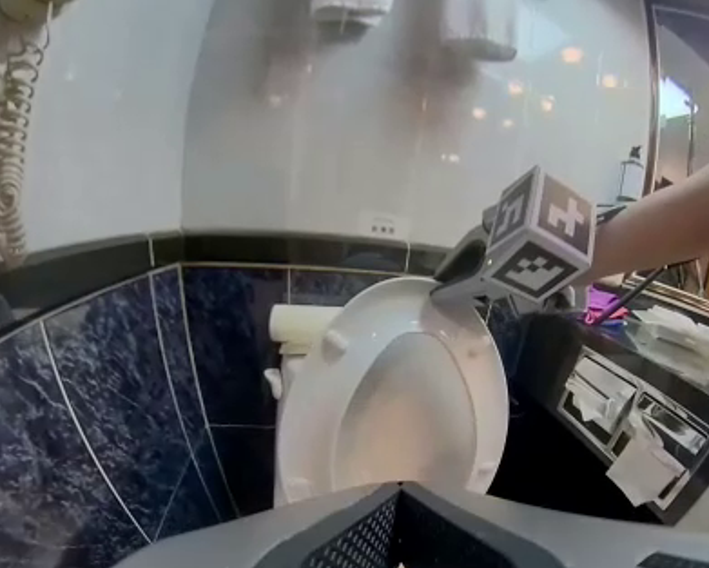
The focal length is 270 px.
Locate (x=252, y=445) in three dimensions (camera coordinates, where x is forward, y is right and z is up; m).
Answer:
(0.648, -0.290, -0.421)

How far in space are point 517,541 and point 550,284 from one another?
0.201 meters

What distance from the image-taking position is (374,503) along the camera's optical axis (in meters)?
0.077

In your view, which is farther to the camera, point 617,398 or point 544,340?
point 544,340

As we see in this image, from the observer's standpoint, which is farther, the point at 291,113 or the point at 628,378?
the point at 291,113

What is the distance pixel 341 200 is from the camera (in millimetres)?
544

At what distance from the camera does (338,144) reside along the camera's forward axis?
0.522 meters

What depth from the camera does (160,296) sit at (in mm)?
470

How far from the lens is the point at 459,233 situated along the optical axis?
0.570 meters

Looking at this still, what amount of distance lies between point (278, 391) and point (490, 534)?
1.532 feet

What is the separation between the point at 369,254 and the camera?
1.856 feet

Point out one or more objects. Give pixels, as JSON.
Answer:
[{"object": "raised seat", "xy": [399, 392]}]

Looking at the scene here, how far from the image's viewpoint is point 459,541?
0.053m

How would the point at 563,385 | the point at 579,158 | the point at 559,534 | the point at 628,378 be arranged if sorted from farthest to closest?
the point at 579,158
the point at 563,385
the point at 628,378
the point at 559,534

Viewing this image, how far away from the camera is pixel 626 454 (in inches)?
10.76

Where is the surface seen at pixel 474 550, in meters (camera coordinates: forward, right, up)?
(0.048, 0.031, -0.072)

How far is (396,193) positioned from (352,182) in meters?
0.087

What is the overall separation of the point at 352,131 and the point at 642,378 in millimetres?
689
